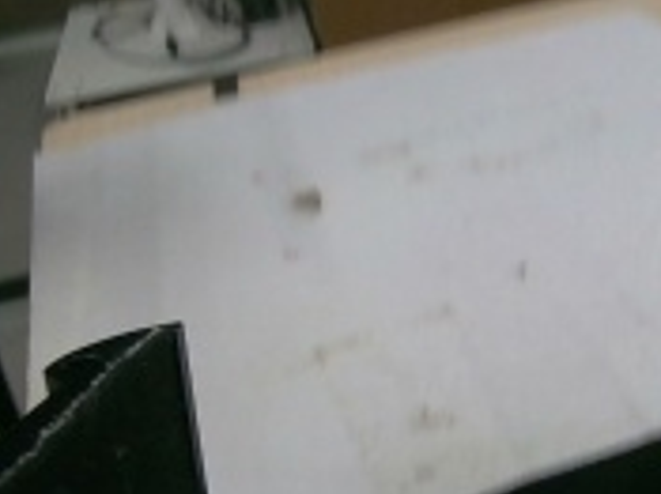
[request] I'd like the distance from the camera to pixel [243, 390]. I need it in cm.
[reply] Around 40.7 cm.
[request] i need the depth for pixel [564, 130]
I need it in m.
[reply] The depth is 0.555 m.
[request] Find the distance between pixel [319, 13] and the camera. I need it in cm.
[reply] 214.4 cm, roughly.
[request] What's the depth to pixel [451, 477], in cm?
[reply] That's 33.4 cm.
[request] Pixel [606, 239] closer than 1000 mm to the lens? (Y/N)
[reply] Y.
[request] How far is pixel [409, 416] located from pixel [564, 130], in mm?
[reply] roughly 275 mm
